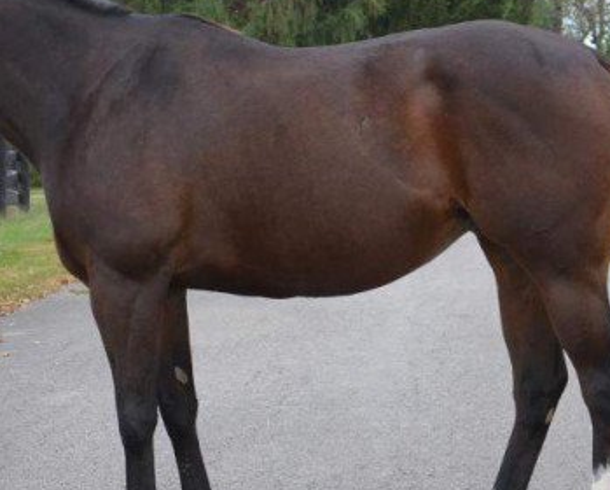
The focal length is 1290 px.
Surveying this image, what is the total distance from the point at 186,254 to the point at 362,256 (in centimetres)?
60

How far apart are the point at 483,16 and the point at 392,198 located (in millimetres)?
33589

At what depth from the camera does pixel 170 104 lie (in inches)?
173

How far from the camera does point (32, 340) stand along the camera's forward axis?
9.53 meters

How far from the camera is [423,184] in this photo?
4.36m

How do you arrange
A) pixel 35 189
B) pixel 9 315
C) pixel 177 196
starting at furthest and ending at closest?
pixel 35 189
pixel 9 315
pixel 177 196

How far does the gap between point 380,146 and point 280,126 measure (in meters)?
0.34

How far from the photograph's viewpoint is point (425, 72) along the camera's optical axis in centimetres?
439

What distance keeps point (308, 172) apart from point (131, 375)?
91cm

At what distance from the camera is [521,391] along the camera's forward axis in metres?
4.76

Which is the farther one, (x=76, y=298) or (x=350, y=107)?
(x=76, y=298)

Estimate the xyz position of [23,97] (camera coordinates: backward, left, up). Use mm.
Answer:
(-4606, 1017, 534)

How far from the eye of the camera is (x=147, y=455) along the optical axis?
445cm

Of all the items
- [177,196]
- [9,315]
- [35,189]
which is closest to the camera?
[177,196]

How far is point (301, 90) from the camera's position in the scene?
442 centimetres

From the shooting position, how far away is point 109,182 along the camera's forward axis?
170 inches

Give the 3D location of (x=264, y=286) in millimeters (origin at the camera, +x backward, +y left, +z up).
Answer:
(-4502, 141, -144)

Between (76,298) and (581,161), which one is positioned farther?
(76,298)

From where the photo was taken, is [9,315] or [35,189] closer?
[9,315]

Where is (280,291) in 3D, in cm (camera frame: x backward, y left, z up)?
(-453, 9, -16)

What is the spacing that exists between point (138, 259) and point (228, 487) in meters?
1.56

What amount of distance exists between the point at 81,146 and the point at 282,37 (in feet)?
104

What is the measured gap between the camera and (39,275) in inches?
527
